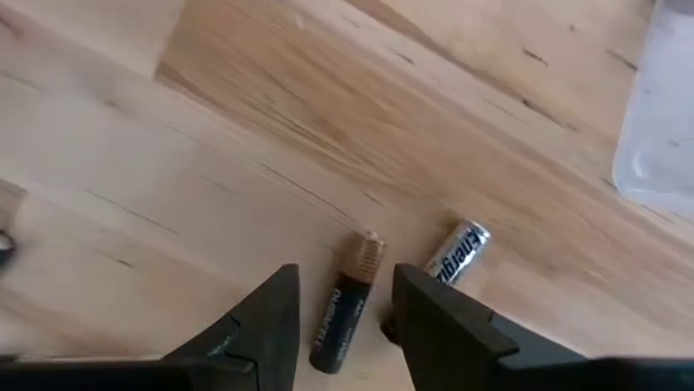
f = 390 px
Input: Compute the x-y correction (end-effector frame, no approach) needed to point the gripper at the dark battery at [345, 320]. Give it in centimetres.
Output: 0.2 cm left, then 1.6 cm down
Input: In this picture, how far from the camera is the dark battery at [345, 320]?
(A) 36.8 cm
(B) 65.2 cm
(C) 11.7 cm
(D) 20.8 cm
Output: (C) 11.7 cm
